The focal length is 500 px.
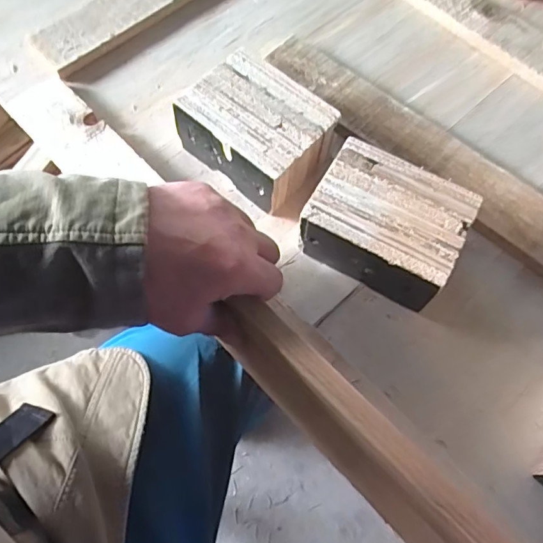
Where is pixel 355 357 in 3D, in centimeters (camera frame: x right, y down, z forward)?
(6.7, 6.8, 39.8)

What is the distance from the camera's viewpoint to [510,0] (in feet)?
2.02

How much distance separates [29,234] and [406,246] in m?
0.26

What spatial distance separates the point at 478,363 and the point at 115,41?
49.4 cm

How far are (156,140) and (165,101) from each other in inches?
2.12

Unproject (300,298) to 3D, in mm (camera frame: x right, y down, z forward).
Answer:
(25, 23, 424)

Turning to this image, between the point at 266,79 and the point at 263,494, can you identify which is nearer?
the point at 266,79

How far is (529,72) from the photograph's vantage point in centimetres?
54.3

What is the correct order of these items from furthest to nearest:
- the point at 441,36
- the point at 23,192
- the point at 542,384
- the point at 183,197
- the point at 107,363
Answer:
the point at 441,36, the point at 107,363, the point at 542,384, the point at 183,197, the point at 23,192

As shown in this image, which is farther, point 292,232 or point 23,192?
point 292,232

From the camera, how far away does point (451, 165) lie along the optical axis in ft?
1.55

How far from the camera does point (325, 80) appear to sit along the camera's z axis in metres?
0.52

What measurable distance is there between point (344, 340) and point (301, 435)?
0.63m

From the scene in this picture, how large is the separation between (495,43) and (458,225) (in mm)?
291

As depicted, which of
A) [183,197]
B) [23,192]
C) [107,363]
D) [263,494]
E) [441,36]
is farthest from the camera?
[263,494]

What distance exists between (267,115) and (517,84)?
12.09 inches

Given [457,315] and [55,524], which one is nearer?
[55,524]

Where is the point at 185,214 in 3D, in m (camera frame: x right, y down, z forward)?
(-0.057, -0.038, 0.324)

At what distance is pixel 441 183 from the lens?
40.7cm

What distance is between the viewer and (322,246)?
0.41 metres

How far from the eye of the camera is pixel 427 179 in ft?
1.34

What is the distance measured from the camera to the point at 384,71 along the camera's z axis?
0.54 metres

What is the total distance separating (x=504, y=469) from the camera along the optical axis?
37.8 centimetres
